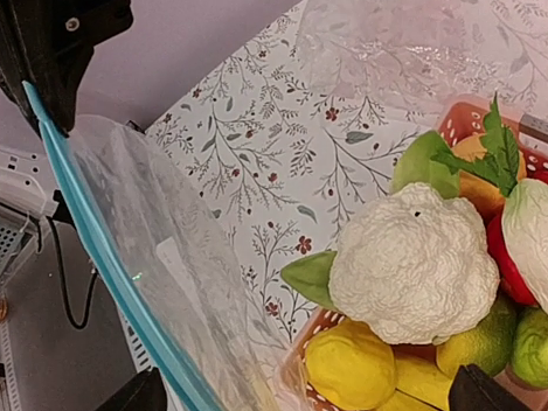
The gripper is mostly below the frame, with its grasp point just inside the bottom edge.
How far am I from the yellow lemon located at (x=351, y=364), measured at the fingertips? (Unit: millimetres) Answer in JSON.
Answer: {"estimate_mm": 184}
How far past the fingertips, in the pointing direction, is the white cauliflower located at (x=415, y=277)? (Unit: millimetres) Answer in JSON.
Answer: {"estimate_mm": 119}
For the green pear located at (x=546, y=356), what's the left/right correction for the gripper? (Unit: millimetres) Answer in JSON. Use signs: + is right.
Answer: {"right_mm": 160}
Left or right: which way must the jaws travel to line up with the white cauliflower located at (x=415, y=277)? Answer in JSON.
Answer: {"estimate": "right"}
